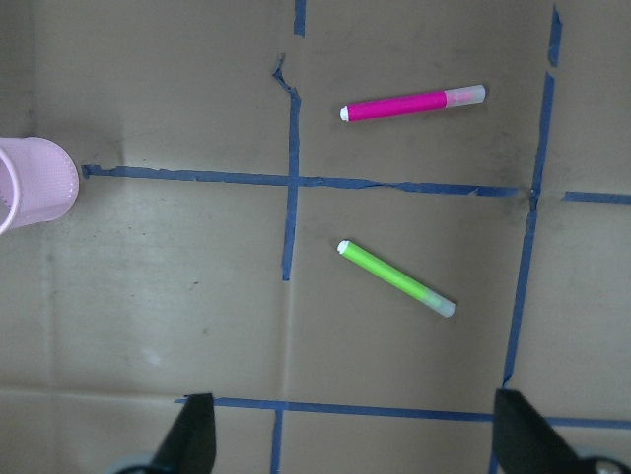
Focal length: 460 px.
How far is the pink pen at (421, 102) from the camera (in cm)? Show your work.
Physical size ≈ 13.6 cm
Opposite edges: (340, 114), (485, 93)
Size in the image = sqrt((485 - 340)^2 + (114 - 93)^2) = 147 px
Distance = focal length * physical size / size in the image = 460 * 13.6 / 147 = 42.6 cm
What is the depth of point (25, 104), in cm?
43.9
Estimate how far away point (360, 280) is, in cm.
46.5
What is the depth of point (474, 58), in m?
0.428
